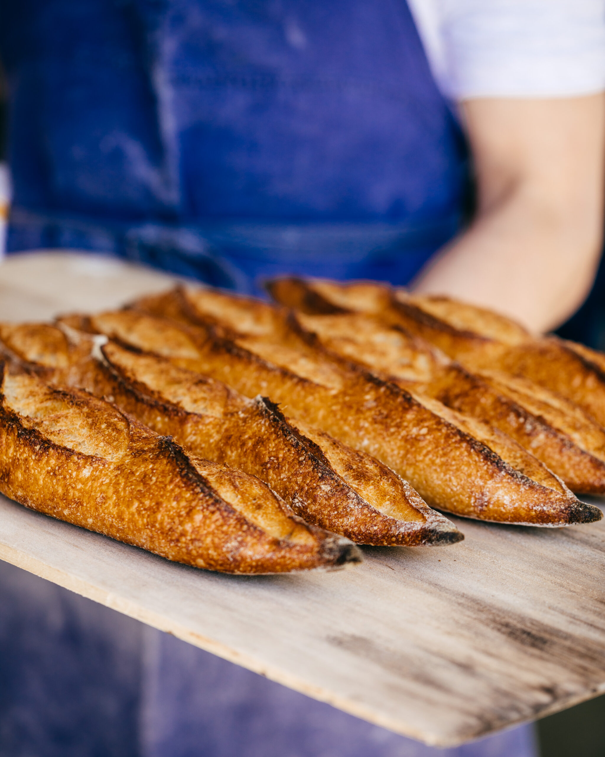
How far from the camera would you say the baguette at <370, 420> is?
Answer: 26 in.
